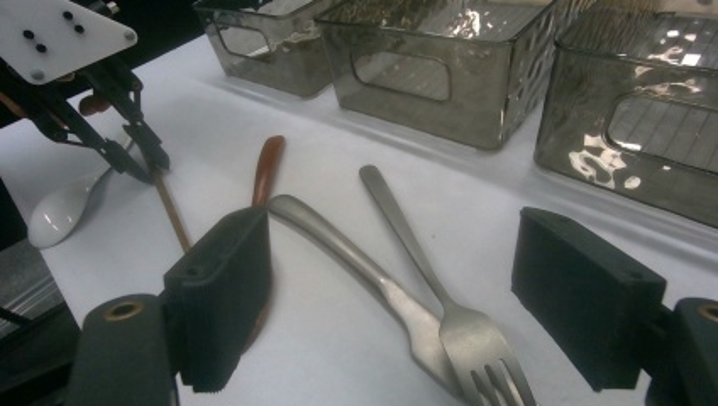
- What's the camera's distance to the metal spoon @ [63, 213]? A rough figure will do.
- The camera is 29 cm from the metal spoon @ [63, 213].
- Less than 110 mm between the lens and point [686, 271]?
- No
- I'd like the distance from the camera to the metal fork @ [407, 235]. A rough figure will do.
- Looks like 21 cm.
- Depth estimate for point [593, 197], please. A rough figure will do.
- Its depth is about 21 cm.
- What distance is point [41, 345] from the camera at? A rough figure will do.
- Roughly 27 cm from the viewpoint.
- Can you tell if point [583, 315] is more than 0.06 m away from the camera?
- Yes
